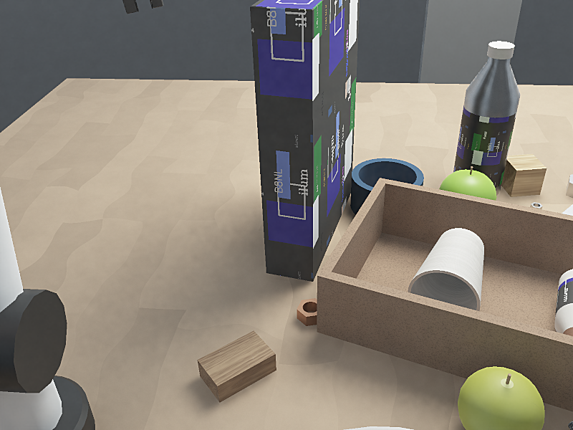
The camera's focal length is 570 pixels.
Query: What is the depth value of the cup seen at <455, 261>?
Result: ~55.7 cm
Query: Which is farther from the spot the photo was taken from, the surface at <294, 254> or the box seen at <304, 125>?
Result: the surface at <294, 254>
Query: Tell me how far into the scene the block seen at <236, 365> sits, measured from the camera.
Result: ~51.7 cm
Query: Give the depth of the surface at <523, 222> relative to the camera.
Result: ~62.7 cm
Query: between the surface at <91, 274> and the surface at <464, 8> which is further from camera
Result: the surface at <464, 8>
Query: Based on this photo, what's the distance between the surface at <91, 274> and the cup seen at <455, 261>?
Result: ~41.2 cm
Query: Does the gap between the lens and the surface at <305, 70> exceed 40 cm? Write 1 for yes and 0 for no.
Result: 1
